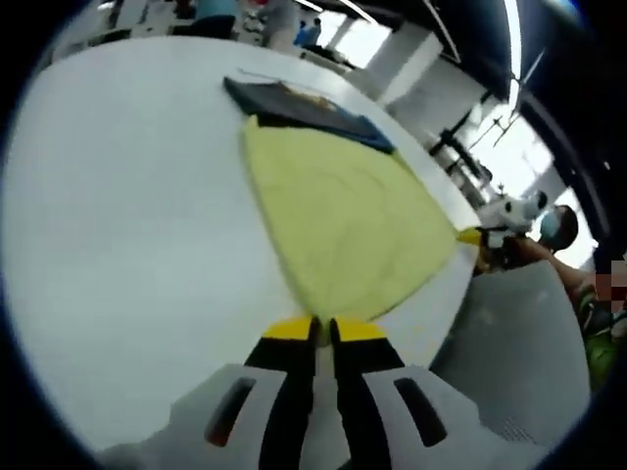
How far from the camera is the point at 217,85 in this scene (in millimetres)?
242

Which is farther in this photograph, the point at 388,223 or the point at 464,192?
the point at 464,192

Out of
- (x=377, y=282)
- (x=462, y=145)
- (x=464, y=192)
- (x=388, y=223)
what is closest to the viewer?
(x=377, y=282)

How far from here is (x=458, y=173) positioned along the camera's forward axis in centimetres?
175.9

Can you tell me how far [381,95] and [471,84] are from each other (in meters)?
2.143

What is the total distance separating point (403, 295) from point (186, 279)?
174 mm

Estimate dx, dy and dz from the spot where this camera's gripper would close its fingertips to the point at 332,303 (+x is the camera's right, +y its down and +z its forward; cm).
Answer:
(1.0, -0.1, 1.1)

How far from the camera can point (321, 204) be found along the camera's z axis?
19.2 centimetres

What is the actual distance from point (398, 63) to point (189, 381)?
4561 mm

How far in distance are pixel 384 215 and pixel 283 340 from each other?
0.624 feet

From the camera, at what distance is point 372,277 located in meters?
0.170

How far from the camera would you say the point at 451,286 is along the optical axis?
23.6cm

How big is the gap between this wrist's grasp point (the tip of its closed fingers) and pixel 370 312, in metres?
0.047

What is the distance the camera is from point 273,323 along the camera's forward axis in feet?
0.360

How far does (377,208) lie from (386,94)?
4.216 meters

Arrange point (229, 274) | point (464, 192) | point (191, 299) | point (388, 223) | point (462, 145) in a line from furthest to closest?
point (464, 192) > point (462, 145) > point (388, 223) > point (229, 274) > point (191, 299)

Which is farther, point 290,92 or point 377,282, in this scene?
point 290,92

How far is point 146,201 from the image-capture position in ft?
0.339

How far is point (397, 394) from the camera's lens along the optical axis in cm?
4.7

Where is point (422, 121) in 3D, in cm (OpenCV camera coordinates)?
(217.2, -233.5, 366.5)

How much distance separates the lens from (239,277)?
115 millimetres

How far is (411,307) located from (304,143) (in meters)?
0.221

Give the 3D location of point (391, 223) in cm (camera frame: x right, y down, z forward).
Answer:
(8.2, -0.8, 23.5)

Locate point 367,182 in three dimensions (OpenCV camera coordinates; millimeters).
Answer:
(61, -63, 265)

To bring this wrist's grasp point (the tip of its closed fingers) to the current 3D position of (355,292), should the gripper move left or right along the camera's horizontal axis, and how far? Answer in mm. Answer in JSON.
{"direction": "right", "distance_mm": 28}

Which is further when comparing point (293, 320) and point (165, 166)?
point (165, 166)

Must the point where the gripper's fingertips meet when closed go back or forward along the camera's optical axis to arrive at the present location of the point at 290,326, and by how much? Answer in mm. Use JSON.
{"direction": "back", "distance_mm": 28}
